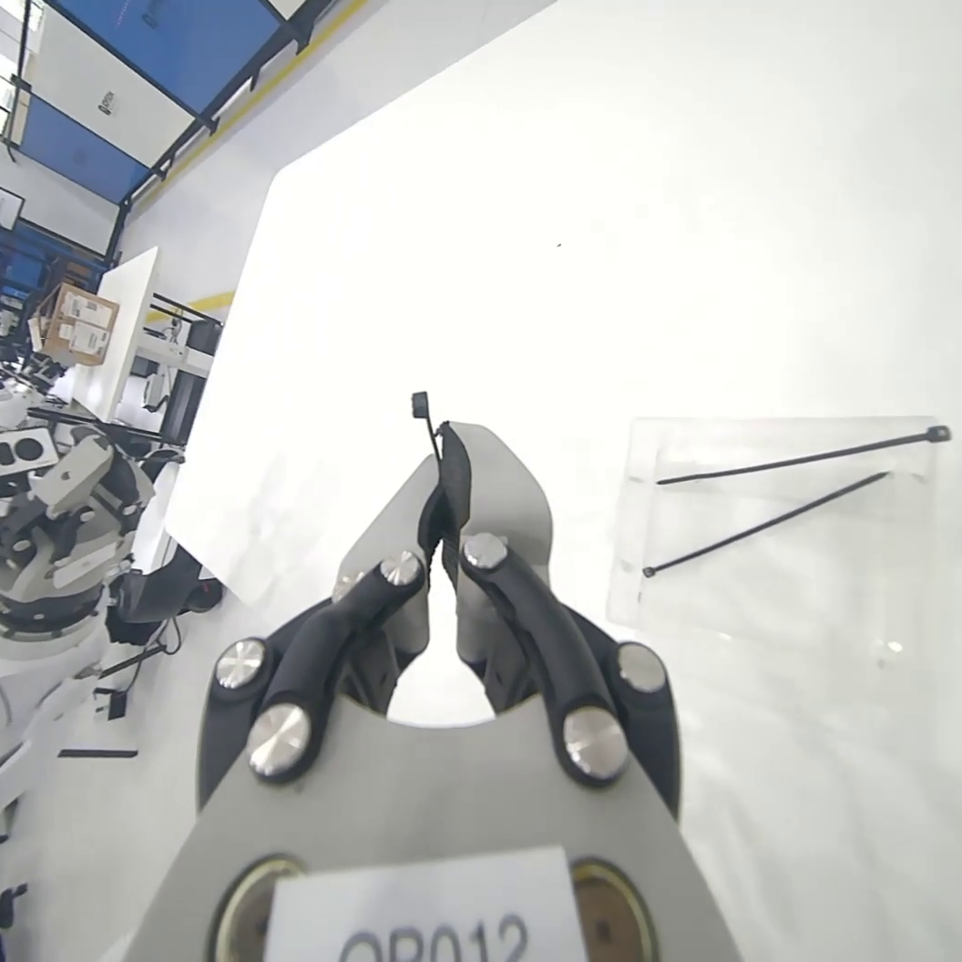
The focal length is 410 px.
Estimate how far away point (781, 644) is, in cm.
16.9
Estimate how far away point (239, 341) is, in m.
0.588
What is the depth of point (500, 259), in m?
0.325
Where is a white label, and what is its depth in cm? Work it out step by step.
Pixel: (506, 906)
Edges: (272, 904), (575, 904)
Size in pixels = 575 - 272 = 303 px
True size ~ 3.3 cm
Depth = focal length * true size / size in pixels = 410 * 3.3 / 303 = 4.5 cm
